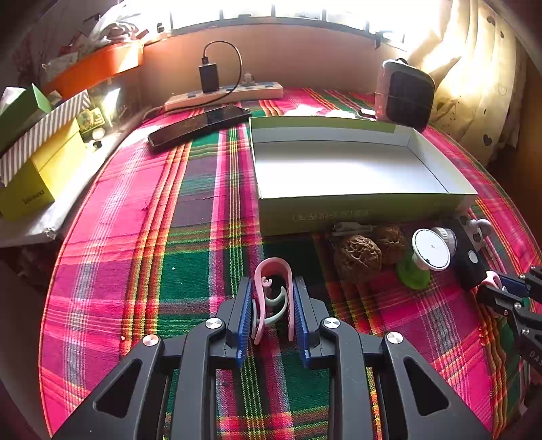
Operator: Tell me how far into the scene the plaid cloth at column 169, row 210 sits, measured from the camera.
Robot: about 6.7 inches
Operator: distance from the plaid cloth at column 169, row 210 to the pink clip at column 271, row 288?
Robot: about 4.6 inches
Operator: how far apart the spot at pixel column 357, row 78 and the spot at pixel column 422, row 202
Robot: about 21.5 inches
